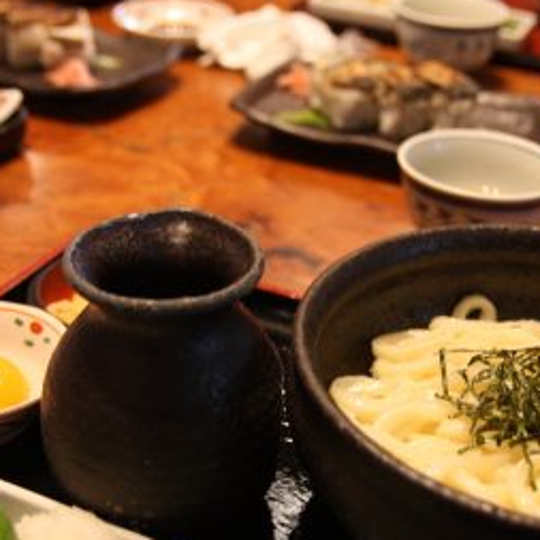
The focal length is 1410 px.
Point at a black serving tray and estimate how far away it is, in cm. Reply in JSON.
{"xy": [278, 101], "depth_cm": 91.4}
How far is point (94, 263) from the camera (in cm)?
52.6
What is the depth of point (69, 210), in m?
0.786
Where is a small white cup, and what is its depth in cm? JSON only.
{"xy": [479, 178], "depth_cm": 76.4}
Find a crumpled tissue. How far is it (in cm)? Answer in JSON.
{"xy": [265, 41], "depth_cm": 101.4}
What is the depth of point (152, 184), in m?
0.827
